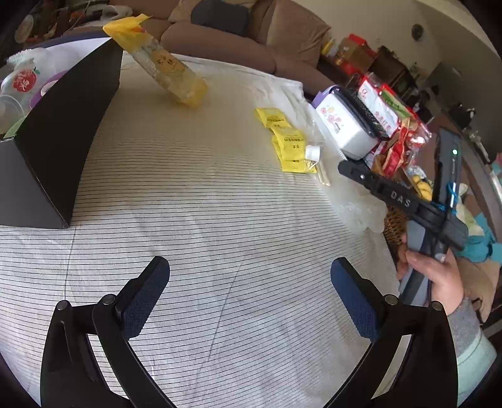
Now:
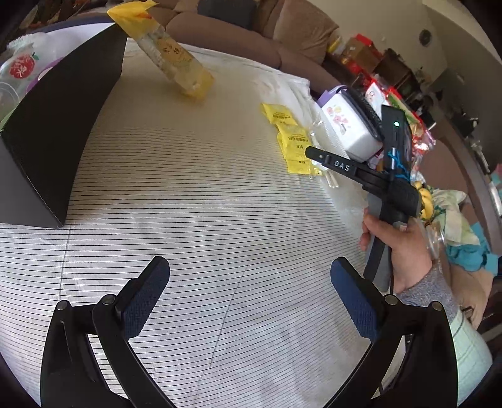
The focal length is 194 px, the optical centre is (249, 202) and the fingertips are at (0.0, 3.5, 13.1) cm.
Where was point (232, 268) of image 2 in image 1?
[227, 263]
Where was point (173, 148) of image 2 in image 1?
[169, 153]
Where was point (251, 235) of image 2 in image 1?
[246, 232]
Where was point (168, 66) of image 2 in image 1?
[162, 77]
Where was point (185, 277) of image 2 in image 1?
[182, 272]
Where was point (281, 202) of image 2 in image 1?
[276, 200]
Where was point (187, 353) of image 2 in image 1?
[185, 345]
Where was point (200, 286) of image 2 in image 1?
[197, 280]
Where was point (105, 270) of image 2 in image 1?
[109, 266]
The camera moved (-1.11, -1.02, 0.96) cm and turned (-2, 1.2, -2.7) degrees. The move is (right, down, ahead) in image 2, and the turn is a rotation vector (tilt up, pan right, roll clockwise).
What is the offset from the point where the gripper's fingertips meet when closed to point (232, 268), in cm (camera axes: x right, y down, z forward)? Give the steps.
Match in image 1: (227, 263)
Lens distortion: too large to triangulate
Depth by eye ≈ 17.6 cm
Right of the camera ≈ -1.7 cm
Down from the camera ≈ 6.3 cm
Offset = (right, down, depth) - fingertips = (-1.7, 6.3, 17.6) - (0.0, 3.5, 13.1) = (-1.7, 2.8, 4.5) cm
Would the fingertips close on that exact spot? no
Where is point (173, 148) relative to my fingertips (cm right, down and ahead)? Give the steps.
Match in image 1: (169, 153)
Lens distortion: small
Without the rotation = (169, 153) rotated by (2, -1.2, 2.7) degrees = (166, 141)
Parallax in x = 166 - 173 = -7 px, too small to triangulate
Depth by eye ≈ 21.2 cm
Right of the camera ≈ -9.1 cm
Down from the camera ≈ -6.4 cm
Offset = (right, down, depth) - fingertips = (-9.1, -6.4, 21.2) - (0.0, 3.5, 13.1) = (-9.1, -9.9, 8.1) cm
Would the fingertips close on that exact spot? no
